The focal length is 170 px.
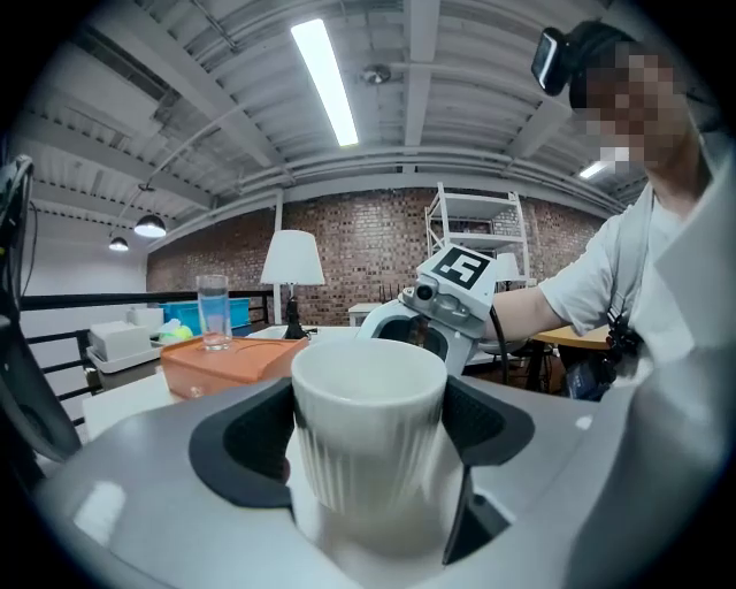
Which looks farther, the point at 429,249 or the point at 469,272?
the point at 429,249

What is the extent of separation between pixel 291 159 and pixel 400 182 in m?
1.715

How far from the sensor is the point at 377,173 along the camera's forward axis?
2.403 m

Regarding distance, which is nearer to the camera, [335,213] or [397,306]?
[397,306]

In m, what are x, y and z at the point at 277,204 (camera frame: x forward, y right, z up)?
(2.313, -1.361, 1.359)

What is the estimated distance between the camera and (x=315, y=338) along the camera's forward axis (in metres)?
0.592

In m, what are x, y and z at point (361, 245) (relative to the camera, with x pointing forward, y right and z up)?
(2.364, -0.076, 0.662)

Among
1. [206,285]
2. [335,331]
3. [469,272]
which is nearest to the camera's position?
[469,272]

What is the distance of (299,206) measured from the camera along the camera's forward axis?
2.451 meters

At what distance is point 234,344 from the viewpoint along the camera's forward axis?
280 mm

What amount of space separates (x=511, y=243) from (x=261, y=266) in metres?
3.472

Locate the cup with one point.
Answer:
(369, 426)

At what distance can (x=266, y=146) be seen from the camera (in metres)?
1.653

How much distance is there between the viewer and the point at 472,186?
85.12 inches

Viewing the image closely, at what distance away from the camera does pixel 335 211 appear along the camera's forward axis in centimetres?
239.4

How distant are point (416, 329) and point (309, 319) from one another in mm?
2445

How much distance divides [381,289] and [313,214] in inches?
59.58

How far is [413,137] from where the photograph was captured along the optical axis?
1.556 meters
